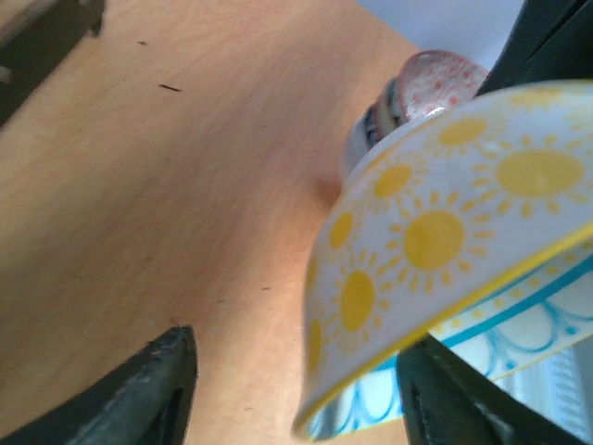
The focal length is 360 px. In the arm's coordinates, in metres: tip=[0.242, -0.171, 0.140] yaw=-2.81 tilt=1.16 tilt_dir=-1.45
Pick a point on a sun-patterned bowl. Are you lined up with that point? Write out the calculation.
Sun-patterned bowl: pixel (470, 215)
Going straight down, the gripper lands at: (295, 348)
Offset right in the picture ~ 0.010 m
Offset up in the picture ~ 0.011 m
Picture right, in the arm's axes = (cos(yaw), sin(yaw)) = (cos(-2.81), sin(-2.81)) = (-0.946, -0.326)
Picture up, in the arm's axes = (-sin(yaw), cos(yaw)) = (0.326, -0.946)
Move = offset right * picture right + offset up * picture up = 0.010 * (-0.946, -0.326) + 0.011 * (0.326, -0.946) = (-0.006, -0.014) m
Target = tip + move = (0.242, -0.171) + (-0.006, -0.014) = (0.236, -0.185) m
Distance to move = sqrt((-0.006)**2 + (-0.014)**2) = 0.015 m
Lined up (within 0.02 m)? 0.015 < 0.02, so yes
